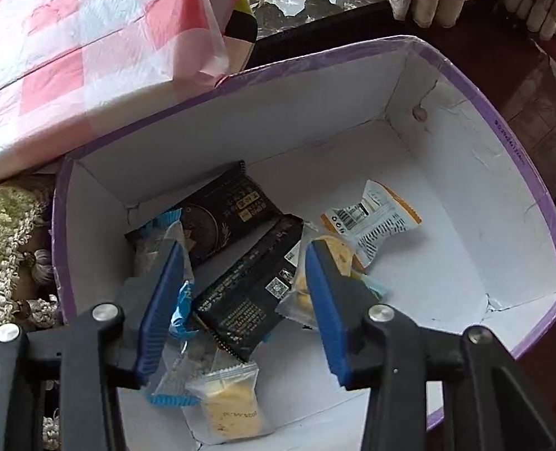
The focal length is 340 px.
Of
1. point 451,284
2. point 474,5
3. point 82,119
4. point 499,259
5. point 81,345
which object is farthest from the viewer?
point 474,5

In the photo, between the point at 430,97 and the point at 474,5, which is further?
the point at 474,5

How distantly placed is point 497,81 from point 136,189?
1.333m

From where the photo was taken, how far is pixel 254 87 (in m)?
0.235

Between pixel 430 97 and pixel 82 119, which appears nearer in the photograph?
pixel 82 119

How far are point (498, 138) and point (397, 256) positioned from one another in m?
0.134

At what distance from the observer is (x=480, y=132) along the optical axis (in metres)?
0.233

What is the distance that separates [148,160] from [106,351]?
21.9 centimetres

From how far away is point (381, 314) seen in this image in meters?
0.085

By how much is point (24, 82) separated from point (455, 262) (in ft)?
1.322

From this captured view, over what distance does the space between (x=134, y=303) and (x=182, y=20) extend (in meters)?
0.189

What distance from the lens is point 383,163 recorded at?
32.7cm

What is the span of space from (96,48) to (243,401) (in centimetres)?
27.7

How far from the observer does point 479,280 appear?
0.286 meters

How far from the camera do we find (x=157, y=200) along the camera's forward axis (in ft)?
1.028

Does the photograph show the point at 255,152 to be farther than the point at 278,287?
Yes

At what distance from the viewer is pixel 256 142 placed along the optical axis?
301mm

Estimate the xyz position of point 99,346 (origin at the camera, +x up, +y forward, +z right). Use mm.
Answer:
(-30, 68, -39)

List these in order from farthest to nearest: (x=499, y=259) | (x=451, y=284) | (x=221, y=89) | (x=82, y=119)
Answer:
(x=451, y=284) → (x=499, y=259) → (x=221, y=89) → (x=82, y=119)

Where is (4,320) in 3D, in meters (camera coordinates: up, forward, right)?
(-0.056, 0.128, -0.132)

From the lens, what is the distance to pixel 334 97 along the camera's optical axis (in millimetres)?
282

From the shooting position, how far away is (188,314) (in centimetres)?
22.3

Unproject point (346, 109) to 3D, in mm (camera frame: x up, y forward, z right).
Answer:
(107, 305, 65)
